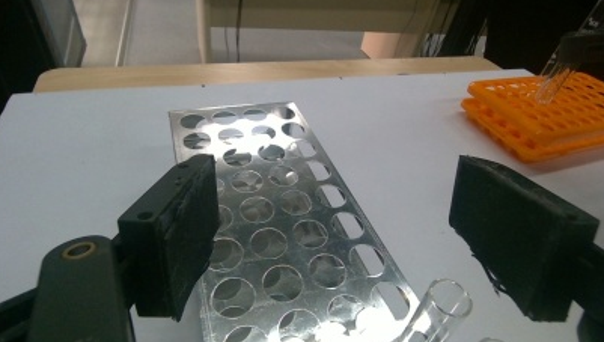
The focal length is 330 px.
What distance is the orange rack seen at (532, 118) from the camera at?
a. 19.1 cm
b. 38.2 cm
b
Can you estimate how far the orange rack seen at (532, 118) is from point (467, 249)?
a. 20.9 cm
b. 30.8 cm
a
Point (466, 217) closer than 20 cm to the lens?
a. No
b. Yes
b
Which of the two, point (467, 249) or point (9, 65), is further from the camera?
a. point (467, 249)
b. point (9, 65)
b
